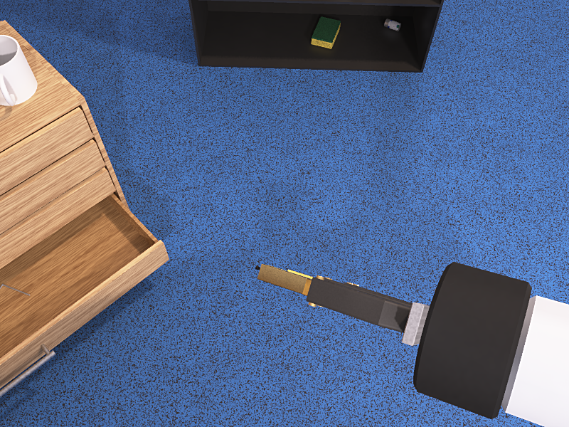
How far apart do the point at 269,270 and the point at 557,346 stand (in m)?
0.157

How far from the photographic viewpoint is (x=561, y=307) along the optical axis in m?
0.288

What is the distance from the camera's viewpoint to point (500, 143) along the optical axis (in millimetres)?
1627

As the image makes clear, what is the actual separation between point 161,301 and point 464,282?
114.1 cm

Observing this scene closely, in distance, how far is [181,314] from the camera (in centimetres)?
133.5

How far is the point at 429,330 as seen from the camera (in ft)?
0.937

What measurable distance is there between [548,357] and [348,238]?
118.4 cm

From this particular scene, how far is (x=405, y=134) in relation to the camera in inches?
64.53

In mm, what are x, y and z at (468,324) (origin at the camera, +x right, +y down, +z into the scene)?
(91, 55, 280)

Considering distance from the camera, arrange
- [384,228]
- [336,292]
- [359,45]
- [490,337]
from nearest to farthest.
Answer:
[490,337] → [336,292] → [384,228] → [359,45]

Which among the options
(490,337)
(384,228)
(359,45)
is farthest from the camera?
(359,45)

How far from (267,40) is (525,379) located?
1.694 m

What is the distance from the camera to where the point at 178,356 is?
1281 mm

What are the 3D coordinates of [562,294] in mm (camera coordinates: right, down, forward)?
(678, 197, 1378)

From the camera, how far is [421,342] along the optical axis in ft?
0.946

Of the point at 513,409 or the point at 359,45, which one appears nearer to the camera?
the point at 513,409

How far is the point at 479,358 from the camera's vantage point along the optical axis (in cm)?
27.5

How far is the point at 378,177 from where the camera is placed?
155.6cm

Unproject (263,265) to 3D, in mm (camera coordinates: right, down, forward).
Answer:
(-13, 31, 338)

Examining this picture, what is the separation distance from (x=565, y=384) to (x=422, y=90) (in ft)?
5.145

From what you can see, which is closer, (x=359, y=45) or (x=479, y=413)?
(x=479, y=413)

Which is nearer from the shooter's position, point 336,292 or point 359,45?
point 336,292
